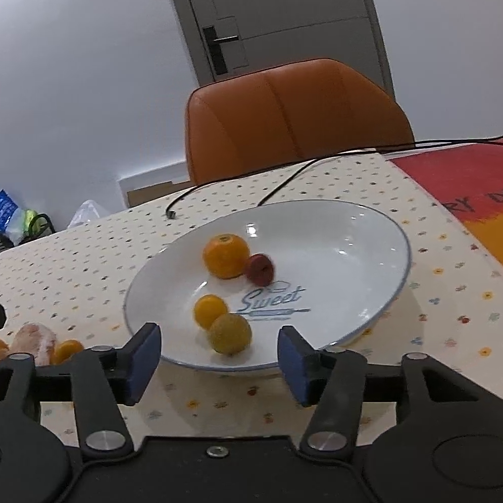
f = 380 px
- If the camera swivels sideways, in which direction, right or left, does the white plate at (358, 242) get centred before it is lost?
- right
- A puck slides from the white plate at (358, 242) horizontally toward the right border of the image. Will it go over the image's central vertical line?
- no
